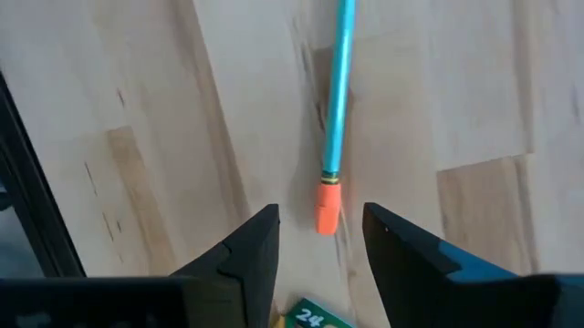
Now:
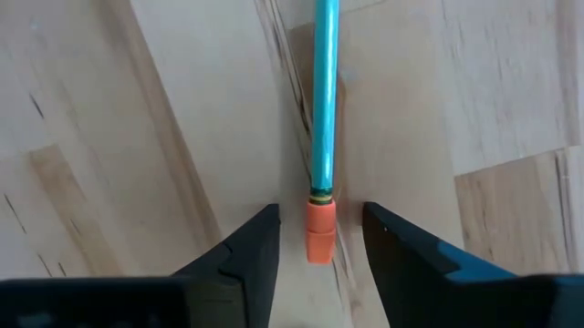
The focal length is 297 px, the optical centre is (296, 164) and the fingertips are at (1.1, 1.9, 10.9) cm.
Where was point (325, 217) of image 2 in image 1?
[332, 194]
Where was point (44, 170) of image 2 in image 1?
[117, 145]
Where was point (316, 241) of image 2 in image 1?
[324, 214]
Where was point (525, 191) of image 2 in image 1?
[493, 187]
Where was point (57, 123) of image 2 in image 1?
[133, 110]
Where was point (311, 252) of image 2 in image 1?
[319, 224]
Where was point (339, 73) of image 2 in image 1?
[349, 84]
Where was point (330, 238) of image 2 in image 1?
[335, 212]
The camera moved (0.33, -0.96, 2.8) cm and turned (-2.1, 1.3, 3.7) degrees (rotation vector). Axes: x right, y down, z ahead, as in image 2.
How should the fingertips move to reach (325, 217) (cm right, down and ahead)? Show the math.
Same point in image 1: (332, 194)
Lens distortion: small
Without the rotation = (332, 194) rotated by (2.1, -1.3, -3.7) degrees = (327, 181)
Disparity in y = 181 - 217 = -36 px
Pixels from centre = 181 - 164 = 17 px
Depth = (focal length × move down - pixels from centre × move ahead) / disparity = (297 × (-0.96) - 17 × 2.8) / (-36) = (-285.12 - 47.6) / (-36) = -332.72 / (-36) = 9.2 cm
Right of the camera = (x - centre x) × depth / focal length = (325 - 296) × 9.2 / 297 = 0.9 cm
Down from the camera = (y - centre y) × depth / focal length = (217 - 164) × 9.2 / 297 = 1.6 cm
Offset = (right, down, depth) - fingertips = (0.9, 1.6, 9.2) - (1.1, 1.9, 10.9) = (-0.2, -0.3, -1.7) cm
Between the fingers? yes
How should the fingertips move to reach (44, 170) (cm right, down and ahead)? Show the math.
Same point in image 1: (117, 145)
Lens distortion: small
Without the rotation = (117, 145) rotated by (2.1, -1.3, -3.7) degrees = (106, 146)
Disparity in x = 106 - 44 = 62 px
Pixels from centre = 106 - 296 = -190 px
Depth = (focal length × move right - pixels from centre × move ahead) / disparity = (297 × 0.33 - (-190) × 2.8) / 62 = (98.01 - (-532)) / 62 = 630.01 / 62 = 10.2 cm
Right of the camera = (x - centre x) × depth / focal length = (44 - 296) × 10.2 / 297 = -8.7 cm
Down from the camera = (y - centre y) × depth / focal length = (170 - 164) × 10.2 / 297 = 0.2 cm
Offset = (right, down, depth) - fingertips = (-8.7, 0.2, 10.2) - (1.1, 1.9, 10.9) = (-9.8, -1.7, -0.7) cm
Between the fingers? no
